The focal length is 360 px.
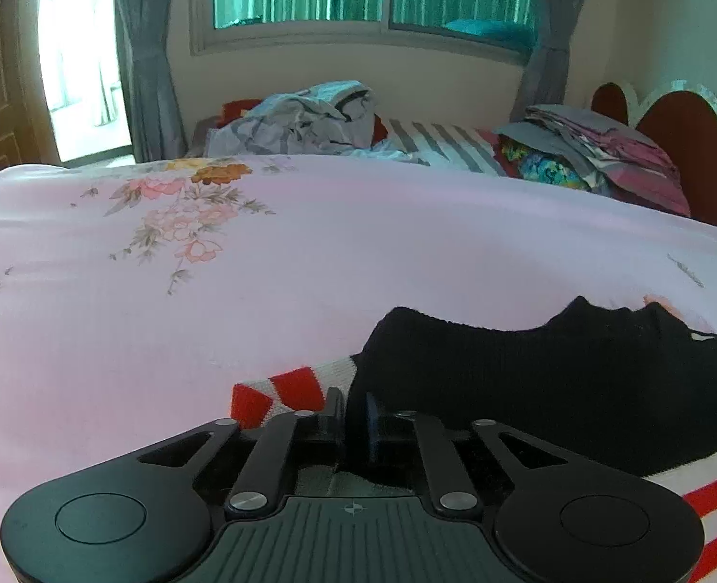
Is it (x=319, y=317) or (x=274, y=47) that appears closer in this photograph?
(x=319, y=317)

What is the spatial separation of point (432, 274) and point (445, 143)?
1.27 meters

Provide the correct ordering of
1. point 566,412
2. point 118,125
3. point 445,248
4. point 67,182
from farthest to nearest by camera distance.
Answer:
point 118,125
point 67,182
point 445,248
point 566,412

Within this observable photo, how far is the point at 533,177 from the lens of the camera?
1.05 meters

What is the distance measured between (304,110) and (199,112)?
733mm

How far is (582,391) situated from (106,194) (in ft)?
1.39

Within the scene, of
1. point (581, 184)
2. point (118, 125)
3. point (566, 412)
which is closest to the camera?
point (566, 412)

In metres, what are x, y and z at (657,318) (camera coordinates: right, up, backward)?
(0.239, -0.017, -0.211)

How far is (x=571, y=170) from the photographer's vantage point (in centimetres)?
89.1

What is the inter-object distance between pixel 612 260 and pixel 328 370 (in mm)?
286

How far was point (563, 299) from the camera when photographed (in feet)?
0.75

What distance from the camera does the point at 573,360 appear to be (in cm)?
17.6

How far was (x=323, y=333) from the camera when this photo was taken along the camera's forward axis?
0.19 m

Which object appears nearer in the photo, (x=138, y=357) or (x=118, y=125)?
(x=138, y=357)

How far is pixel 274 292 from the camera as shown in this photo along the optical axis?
0.21 meters

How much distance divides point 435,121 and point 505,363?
1651 millimetres

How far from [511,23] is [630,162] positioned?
4.280 ft

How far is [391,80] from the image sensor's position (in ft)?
4.67

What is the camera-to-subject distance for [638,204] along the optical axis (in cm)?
72.9

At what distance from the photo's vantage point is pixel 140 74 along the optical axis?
114.1 centimetres

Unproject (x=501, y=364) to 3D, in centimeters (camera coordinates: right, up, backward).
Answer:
(7.1, -3.5, -16.4)

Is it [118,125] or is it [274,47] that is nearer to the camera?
[274,47]

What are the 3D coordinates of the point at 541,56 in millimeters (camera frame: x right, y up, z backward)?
(887, 1157, -1296)
